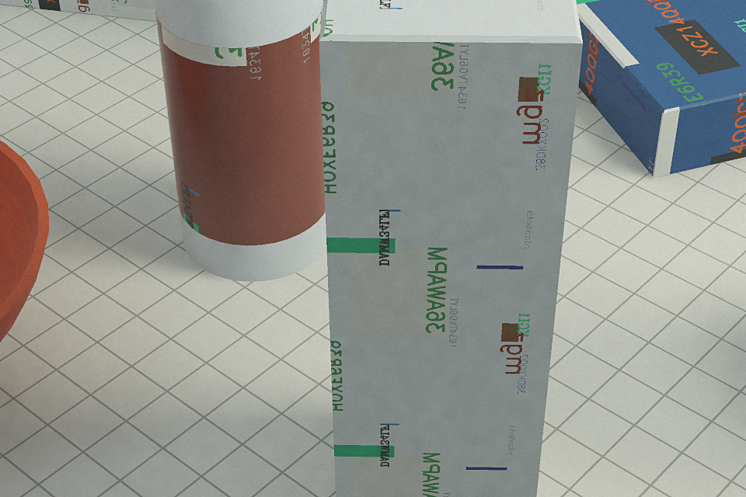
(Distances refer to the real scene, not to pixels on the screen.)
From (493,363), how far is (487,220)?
35mm

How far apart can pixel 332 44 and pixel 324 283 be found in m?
0.228

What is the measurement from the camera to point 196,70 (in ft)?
1.325

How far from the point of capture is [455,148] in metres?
0.240

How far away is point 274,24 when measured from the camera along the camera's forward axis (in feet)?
1.294

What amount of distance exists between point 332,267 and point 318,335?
0.176 metres

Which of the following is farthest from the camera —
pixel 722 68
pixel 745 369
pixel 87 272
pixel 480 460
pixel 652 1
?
pixel 652 1

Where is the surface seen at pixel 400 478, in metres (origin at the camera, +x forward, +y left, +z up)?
(0.295, -0.006, -0.048)

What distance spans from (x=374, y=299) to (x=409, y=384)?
2.3 cm

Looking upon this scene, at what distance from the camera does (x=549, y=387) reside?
0.415 m

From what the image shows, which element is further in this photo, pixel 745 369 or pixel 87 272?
pixel 87 272

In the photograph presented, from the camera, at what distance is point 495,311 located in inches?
10.39

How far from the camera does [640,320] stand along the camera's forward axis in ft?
1.432

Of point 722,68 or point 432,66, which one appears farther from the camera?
point 722,68

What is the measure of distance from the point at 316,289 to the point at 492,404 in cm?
17.5

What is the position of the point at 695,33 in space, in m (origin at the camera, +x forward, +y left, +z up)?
(0.510, -0.115, 0.077)

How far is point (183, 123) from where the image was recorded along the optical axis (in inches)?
16.57

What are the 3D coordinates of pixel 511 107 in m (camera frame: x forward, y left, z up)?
(0.234, -0.023, 0.023)

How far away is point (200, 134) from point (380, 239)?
0.578 ft

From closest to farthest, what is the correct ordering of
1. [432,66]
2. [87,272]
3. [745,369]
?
[432,66]
[745,369]
[87,272]

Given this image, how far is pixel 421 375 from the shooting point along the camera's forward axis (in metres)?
0.275

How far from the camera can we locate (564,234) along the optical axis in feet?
1.538
